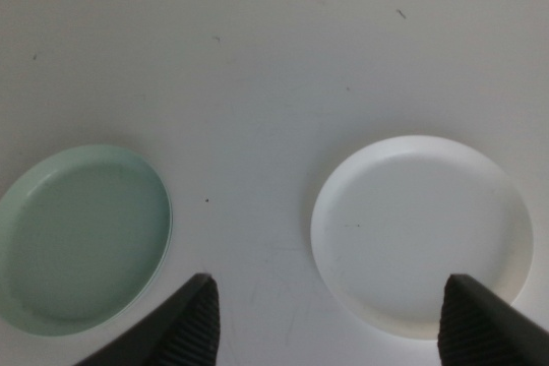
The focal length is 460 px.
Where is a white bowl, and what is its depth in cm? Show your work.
Location: (423, 234)
Edges: (323, 280), (514, 188)
Span in the image = sqrt((514 - 323)^2 + (280 - 188)^2) = 212 px
Real span: about 18.8 cm
Depth = focal length * real span / span in the image = 460 * 18.8 / 212 = 40.8 cm
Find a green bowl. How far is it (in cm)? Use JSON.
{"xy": [76, 239], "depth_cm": 45.3}
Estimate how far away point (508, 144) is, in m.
0.440
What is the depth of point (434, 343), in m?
0.383
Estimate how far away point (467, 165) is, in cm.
43.2
